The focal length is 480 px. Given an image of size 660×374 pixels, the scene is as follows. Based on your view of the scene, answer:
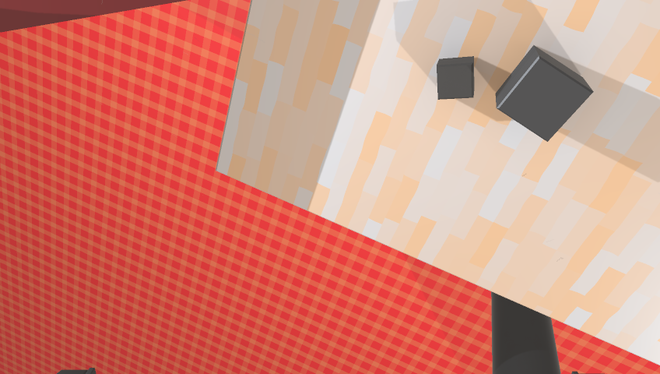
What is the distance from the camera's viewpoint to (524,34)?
0.324 metres

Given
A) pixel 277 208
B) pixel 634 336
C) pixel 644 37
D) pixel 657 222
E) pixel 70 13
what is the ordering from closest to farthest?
pixel 644 37
pixel 657 222
pixel 634 336
pixel 70 13
pixel 277 208

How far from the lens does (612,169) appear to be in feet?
1.132

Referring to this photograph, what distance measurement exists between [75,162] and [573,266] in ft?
5.901

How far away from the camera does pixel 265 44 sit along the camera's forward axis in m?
0.379

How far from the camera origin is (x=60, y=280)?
2.097 meters

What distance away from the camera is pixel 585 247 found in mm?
376

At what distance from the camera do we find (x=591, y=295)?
0.392 metres

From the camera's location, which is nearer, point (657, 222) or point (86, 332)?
point (657, 222)

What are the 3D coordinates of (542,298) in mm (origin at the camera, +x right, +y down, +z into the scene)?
(180, 94, 406)

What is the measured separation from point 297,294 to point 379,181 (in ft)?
4.605

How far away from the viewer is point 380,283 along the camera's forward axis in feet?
5.284

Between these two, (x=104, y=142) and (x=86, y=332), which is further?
(x=86, y=332)

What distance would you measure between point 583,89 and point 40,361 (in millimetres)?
2845

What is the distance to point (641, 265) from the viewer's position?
369 mm

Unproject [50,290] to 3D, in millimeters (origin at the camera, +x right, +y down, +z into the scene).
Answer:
(-1250, 462, 2145)

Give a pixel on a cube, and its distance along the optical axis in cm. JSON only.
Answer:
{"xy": [455, 78], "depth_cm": 32.5}

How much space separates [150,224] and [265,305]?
0.530m
